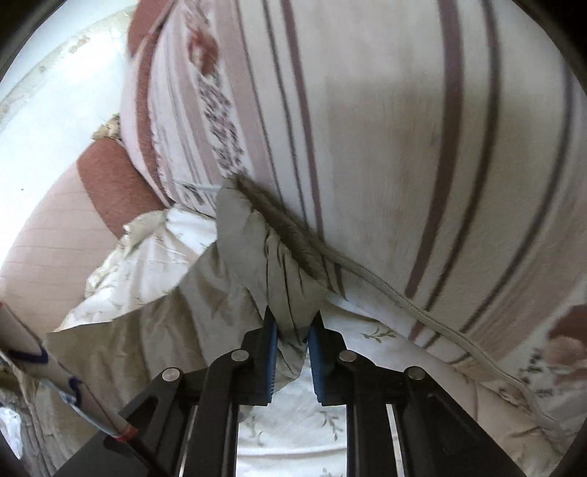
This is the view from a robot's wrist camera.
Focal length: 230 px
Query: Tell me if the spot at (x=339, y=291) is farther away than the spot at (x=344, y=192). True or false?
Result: true
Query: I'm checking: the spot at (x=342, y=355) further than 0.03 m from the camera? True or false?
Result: true
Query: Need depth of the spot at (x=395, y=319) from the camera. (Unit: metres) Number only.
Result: 0.126
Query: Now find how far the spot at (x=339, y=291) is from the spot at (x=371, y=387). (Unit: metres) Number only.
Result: 0.102
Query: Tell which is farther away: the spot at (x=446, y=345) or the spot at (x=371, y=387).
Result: spot at (x=446, y=345)
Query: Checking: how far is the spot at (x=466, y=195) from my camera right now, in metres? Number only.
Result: 0.052
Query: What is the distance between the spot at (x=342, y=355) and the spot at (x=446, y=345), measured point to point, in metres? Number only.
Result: 0.072
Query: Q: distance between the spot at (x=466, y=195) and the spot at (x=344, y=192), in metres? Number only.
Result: 0.052
